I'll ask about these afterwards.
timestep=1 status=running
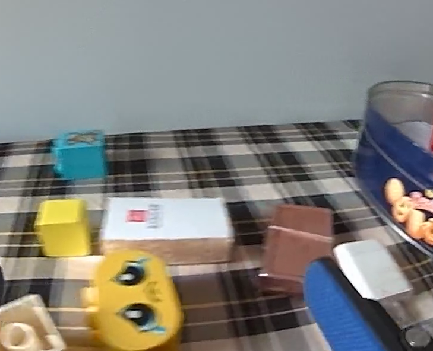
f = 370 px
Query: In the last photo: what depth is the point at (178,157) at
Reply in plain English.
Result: 32.8 centimeters from the camera.
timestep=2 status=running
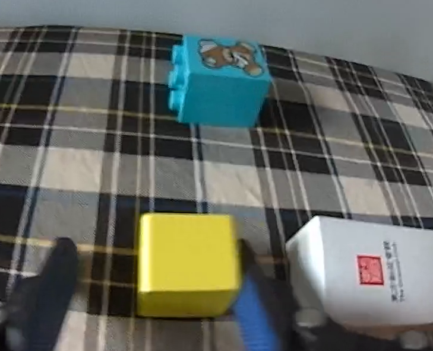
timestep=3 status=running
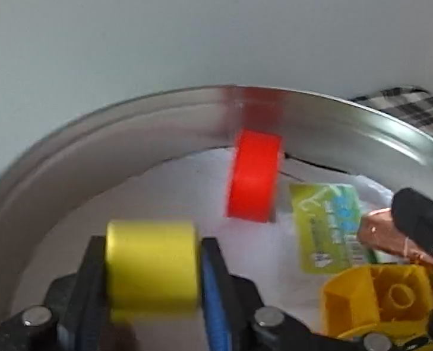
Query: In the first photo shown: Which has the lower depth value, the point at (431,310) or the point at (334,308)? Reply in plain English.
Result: the point at (334,308)
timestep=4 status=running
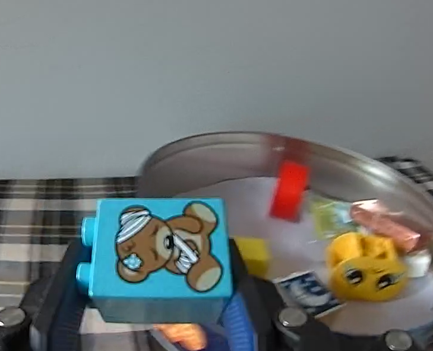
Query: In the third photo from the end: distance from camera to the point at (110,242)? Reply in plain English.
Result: Somewhere near 12.5 centimeters.
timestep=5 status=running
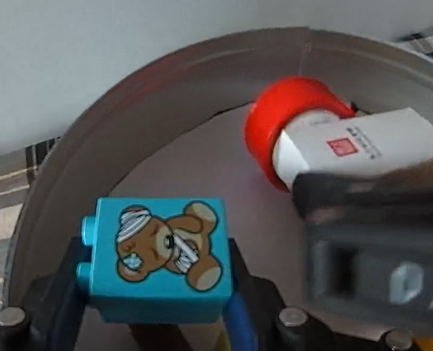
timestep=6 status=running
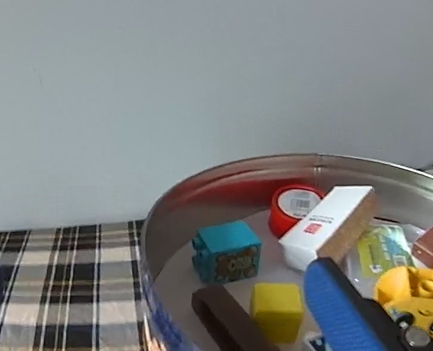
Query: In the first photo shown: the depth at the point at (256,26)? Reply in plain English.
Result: Somewhere near 35.5 centimeters.
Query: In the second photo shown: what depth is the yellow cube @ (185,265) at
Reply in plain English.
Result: Roughly 10.2 centimeters from the viewpoint.
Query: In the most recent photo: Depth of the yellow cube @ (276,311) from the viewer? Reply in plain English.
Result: It's roughly 19.0 centimeters from the lens.
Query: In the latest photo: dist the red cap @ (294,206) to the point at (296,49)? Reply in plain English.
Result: Roughly 15.5 centimeters.
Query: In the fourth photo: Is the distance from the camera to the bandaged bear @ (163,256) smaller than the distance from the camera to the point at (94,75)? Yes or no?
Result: Yes.
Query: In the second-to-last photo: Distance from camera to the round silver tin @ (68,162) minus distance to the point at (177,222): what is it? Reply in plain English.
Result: Something like 3.8 centimeters.
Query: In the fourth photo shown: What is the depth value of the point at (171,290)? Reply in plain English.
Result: Close to 8.9 centimeters.
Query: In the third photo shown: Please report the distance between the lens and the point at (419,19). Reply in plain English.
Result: Roughly 39.3 centimeters from the viewpoint.
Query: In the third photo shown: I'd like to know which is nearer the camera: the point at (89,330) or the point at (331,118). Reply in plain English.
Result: The point at (89,330), I think.
